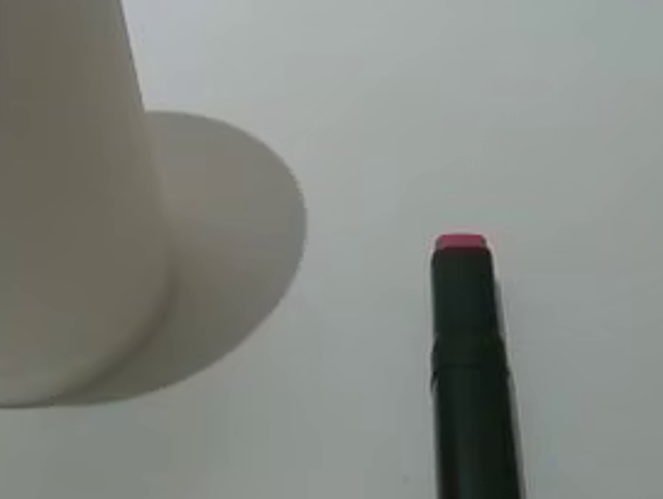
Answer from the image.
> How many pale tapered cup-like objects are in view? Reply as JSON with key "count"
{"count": 1}
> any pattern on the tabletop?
No, plain and smooth
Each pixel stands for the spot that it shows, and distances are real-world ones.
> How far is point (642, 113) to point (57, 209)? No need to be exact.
Roughly 15 cm.
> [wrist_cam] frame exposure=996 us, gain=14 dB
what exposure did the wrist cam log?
996 us
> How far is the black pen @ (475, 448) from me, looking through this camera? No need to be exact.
Close to 18 cm.
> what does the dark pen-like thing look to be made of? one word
Plastic
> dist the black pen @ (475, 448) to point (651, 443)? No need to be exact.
They're about 4 cm apart.
